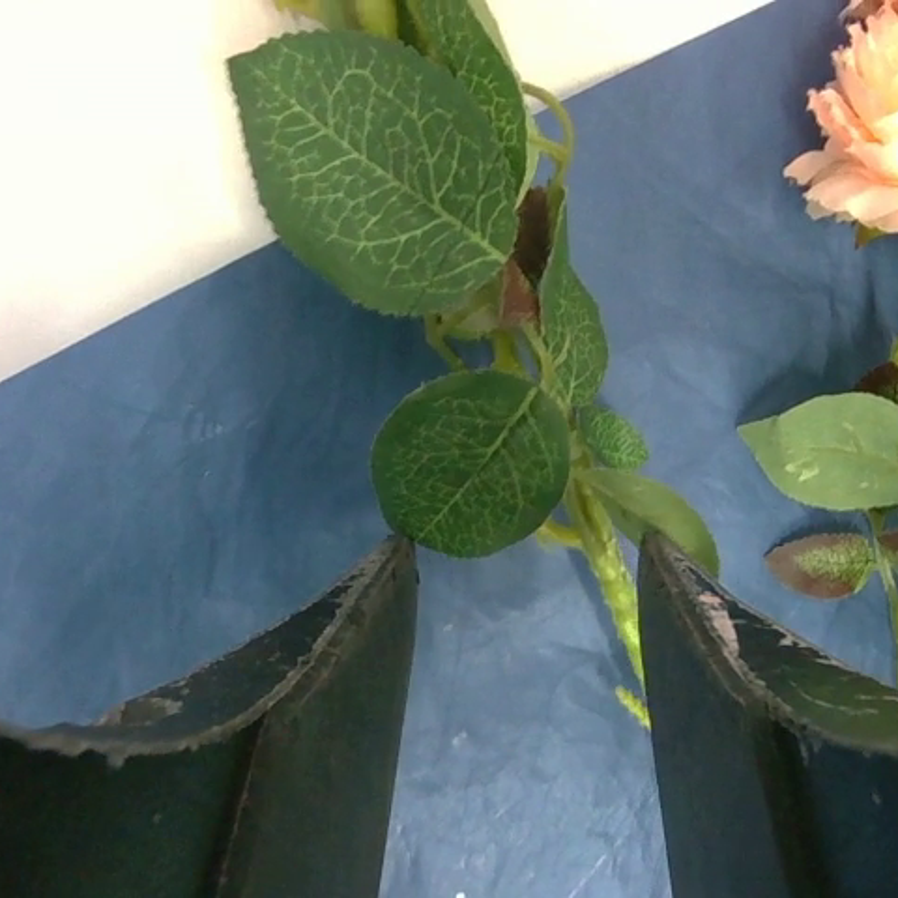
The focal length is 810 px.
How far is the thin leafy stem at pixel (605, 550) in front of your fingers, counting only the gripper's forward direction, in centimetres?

Along where the gripper points, the separation between its tips and the thin leafy stem at pixel (605, 550) is 0.9 centimetres.

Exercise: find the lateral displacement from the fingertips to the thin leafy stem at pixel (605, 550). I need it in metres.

Compared with the fingertips, the thin leafy stem at pixel (605, 550) sits off to the side by 0.016 metres to the right.

